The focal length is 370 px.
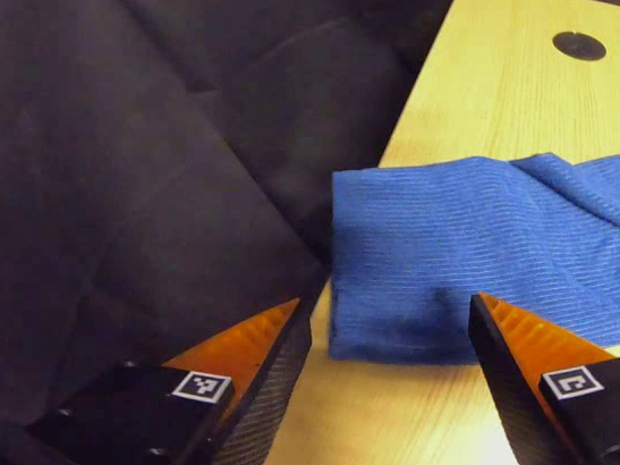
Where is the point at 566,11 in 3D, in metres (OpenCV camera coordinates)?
(0.261, -0.258, 0.240)

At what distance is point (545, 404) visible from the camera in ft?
0.21

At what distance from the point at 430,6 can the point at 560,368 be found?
18.05 inches

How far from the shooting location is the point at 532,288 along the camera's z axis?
167 mm

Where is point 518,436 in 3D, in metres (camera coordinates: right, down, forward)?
(0.053, 0.070, 0.076)

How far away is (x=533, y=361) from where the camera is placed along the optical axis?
8.6 centimetres

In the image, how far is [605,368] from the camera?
66 millimetres

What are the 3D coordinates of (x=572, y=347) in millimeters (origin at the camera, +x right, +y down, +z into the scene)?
(77, 45, 86)

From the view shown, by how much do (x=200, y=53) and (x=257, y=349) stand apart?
35.0cm

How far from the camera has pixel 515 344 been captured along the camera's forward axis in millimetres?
97

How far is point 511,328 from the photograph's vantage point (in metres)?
0.11

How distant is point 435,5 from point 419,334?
422 millimetres

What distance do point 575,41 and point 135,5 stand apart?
1.428 ft

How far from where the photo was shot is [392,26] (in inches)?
15.61

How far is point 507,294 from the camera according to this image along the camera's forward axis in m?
0.17

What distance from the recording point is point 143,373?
87 millimetres
